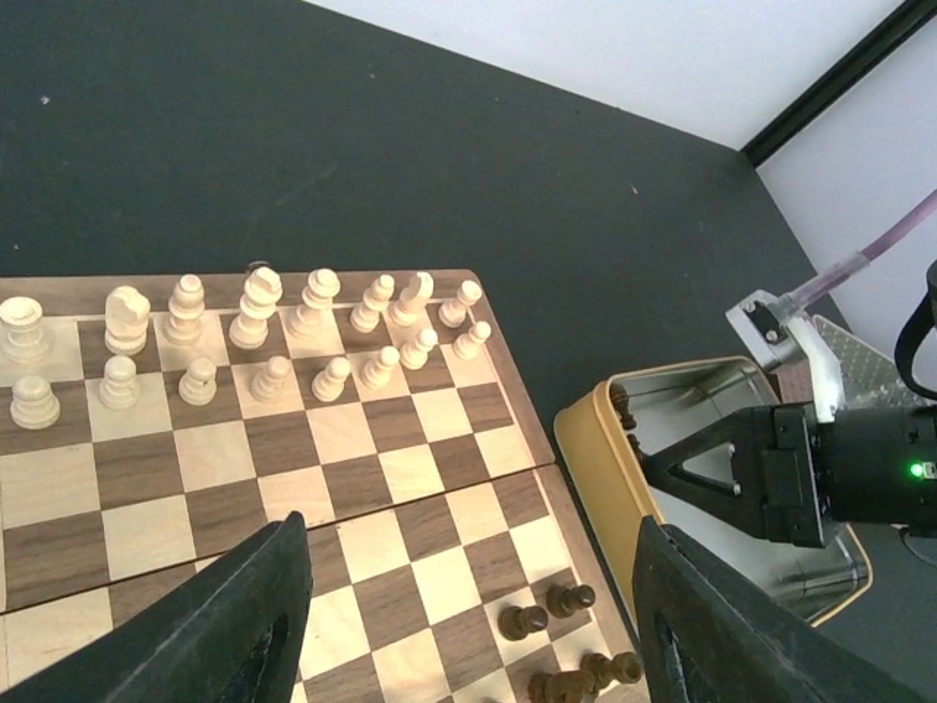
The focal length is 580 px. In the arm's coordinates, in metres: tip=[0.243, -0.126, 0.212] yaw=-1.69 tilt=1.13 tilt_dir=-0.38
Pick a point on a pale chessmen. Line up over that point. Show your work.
Pale chessmen: pixel (24, 343)
Where the gripper would land: (245, 674)
Gap right in the picture ~ -0.120 m
Gap up in the picture ~ 0.109 m
Picture right, in the arm's axes = (cos(yaw), sin(yaw)) = (cos(-1.69), sin(-1.69)) = (-0.119, -0.993)
Picture up, in the arm's axes = (-sin(yaw), cos(yaw)) = (0.993, -0.119)
Move = gap right * picture right + gap up * picture up = -0.120 * (-0.119, -0.993) + 0.109 * (0.993, -0.119) = (0.123, 0.106) m
Goal = tip + move = (0.243, -0.126) + (0.123, 0.106) = (0.366, -0.020) m
Distance to move = sqrt(0.123**2 + 0.106**2) = 0.162 m
Already lined up (within 0.02 m)? 0.162 >= 0.02, so no
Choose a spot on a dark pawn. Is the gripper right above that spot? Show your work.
Dark pawn: pixel (516, 621)
Where the gripper would land: (245, 674)
Gap right in the picture ~ 0.117 m
Gap up in the picture ~ 0.027 m
Picture right, in the arm's axes = (cos(yaw), sin(yaw)) = (cos(-1.69), sin(-1.69)) = (-0.119, -0.993)
Picture up, in the arm's axes = (-sin(yaw), cos(yaw)) = (0.993, -0.119)
Move = gap right * picture right + gap up * picture up = 0.117 * (-0.119, -0.993) + 0.027 * (0.993, -0.119) = (0.013, -0.119) m
Goal = tip + move = (0.243, -0.126) + (0.013, -0.119) = (0.256, -0.245) m
Distance to move = sqrt(0.013**2 + (-0.119)**2) = 0.120 m
Lined up (within 0.02 m)? 0.120 >= 0.02, so no
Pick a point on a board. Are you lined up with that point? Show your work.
Board: pixel (151, 486)
Where the gripper would land: (245, 674)
Gap right in the picture ~ -0.057 m
Gap up in the picture ~ 0.064 m
Picture right, in the arm's axes = (cos(yaw), sin(yaw)) = (cos(-1.69), sin(-1.69)) = (-0.119, -0.993)
Picture up, in the arm's axes = (-sin(yaw), cos(yaw)) = (0.993, -0.119)
Move = gap right * picture right + gap up * picture up = -0.057 * (-0.119, -0.993) + 0.064 * (0.993, -0.119) = (0.070, 0.049) m
Goal = tip + move = (0.243, -0.126) + (0.070, 0.049) = (0.313, -0.077) m
Distance to move = sqrt(0.070**2 + 0.049**2) = 0.085 m
Lined up (within 0.02 m)? 0.085 >= 0.02, so no
